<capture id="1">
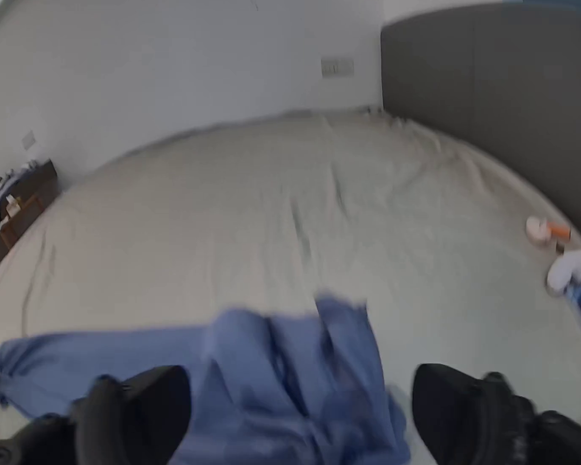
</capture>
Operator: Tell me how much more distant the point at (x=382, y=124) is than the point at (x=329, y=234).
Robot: 0.561m.
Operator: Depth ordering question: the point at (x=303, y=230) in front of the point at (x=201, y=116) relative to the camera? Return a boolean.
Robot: True
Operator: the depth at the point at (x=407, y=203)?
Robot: 0.408m.
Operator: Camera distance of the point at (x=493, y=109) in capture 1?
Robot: 0.449m.
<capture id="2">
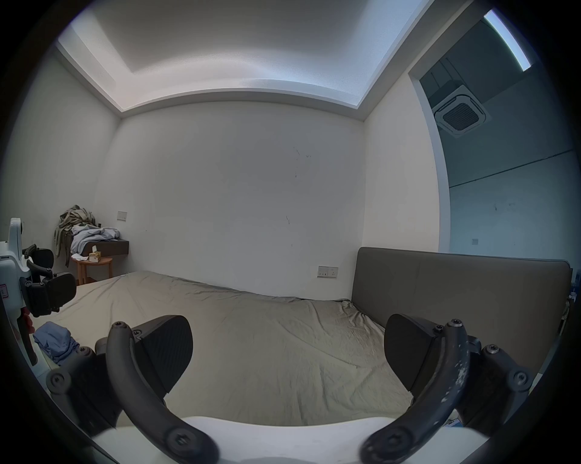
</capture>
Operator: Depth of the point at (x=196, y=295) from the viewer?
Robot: 1.084m.
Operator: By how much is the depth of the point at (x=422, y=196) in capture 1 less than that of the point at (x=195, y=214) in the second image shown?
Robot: 0.930m.
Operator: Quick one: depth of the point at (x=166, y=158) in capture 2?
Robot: 1.329m.
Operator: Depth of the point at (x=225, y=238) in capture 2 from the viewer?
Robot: 1.370m.
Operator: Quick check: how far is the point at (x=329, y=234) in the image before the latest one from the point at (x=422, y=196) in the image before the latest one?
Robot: 0.217m.
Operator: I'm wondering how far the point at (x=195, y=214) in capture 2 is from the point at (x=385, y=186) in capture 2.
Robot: 1.596m.
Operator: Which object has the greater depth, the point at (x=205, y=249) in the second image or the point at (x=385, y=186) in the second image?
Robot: The point at (x=205, y=249) in the second image.
